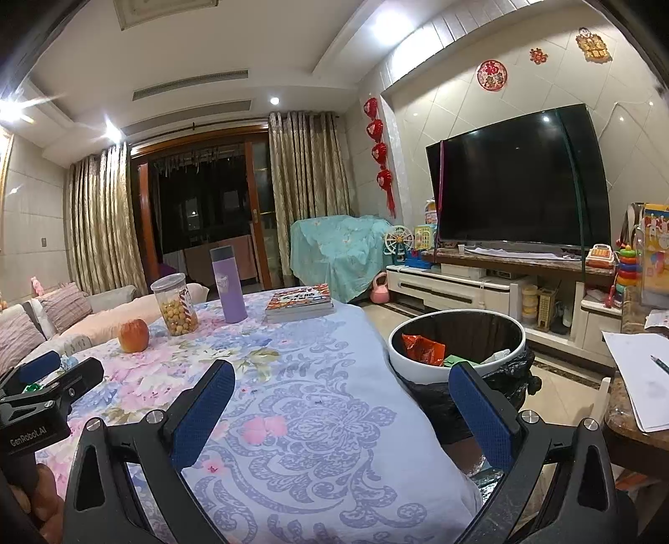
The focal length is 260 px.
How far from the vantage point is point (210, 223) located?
3.302 meters

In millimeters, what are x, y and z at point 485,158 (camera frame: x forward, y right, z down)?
(1188, 845, -748)

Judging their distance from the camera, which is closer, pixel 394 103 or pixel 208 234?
pixel 394 103

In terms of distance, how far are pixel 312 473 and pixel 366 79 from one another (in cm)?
299.6

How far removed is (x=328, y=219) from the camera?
8.642ft

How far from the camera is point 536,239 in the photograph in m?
1.043

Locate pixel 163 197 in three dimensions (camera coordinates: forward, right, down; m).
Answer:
(2.871, -2.509, -1.277)

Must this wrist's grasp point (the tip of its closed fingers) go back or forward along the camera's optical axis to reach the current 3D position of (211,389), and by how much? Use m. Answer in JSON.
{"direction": "back", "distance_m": 0.044}

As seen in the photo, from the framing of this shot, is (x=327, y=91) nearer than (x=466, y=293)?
No

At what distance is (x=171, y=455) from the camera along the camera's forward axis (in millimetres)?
52

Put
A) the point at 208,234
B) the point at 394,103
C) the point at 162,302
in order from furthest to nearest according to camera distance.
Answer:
the point at 208,234 → the point at 394,103 → the point at 162,302

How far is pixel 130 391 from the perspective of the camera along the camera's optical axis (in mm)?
303

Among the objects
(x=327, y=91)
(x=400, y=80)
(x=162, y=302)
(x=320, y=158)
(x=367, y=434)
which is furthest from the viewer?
(x=320, y=158)

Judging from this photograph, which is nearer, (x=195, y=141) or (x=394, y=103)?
(x=394, y=103)

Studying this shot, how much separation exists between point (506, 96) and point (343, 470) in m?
1.892

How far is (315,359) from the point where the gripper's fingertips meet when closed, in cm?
26.0

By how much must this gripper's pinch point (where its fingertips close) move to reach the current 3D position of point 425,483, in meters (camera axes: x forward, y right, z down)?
(0.016, 0.063, 0.112)

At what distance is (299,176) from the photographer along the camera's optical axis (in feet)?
8.915

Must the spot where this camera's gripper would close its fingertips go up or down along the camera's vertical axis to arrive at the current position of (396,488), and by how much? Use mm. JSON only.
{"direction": "down", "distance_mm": 116}

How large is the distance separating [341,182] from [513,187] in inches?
86.89

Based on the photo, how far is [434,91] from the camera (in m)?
1.510

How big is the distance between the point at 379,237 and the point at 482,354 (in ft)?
6.005

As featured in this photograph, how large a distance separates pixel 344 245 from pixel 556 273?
1.681 meters

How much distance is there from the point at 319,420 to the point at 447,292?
1450 millimetres

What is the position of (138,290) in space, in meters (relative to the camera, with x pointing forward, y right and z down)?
(2.164, -2.184, 0.038)

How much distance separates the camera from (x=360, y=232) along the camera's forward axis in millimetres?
2244

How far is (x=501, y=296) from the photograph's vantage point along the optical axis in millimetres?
1145
